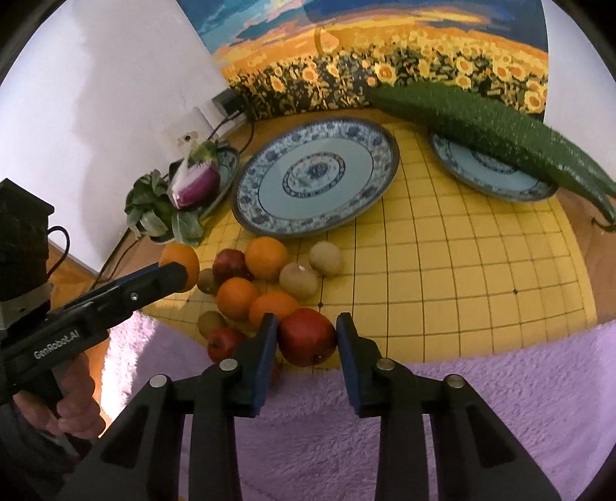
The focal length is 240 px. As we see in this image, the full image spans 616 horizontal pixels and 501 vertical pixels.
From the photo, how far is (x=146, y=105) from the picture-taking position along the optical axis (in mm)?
282

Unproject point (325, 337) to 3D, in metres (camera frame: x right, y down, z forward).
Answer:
(0.009, 0.039, 0.113)

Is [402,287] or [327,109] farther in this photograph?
[327,109]

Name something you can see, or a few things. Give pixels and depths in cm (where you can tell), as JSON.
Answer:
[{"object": "purple towel", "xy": [523, 404]}, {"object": "red apple", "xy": [307, 335], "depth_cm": 11.1}]

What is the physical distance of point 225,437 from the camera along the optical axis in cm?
4.6

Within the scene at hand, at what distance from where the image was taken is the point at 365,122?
0.751 ft

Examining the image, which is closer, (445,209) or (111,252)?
(445,209)

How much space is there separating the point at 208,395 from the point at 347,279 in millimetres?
127

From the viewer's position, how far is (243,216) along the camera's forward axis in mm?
223

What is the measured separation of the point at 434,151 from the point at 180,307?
297 mm

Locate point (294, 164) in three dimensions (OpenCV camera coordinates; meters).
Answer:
(-0.016, -0.107, 0.255)

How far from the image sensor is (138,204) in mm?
231

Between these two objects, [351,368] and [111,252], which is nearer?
[351,368]

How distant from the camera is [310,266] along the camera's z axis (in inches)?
6.65

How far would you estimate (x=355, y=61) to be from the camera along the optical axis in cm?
22.6

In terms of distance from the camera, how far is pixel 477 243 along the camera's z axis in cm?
14.3

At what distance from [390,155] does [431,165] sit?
42 millimetres

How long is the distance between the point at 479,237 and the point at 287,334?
0.500 feet
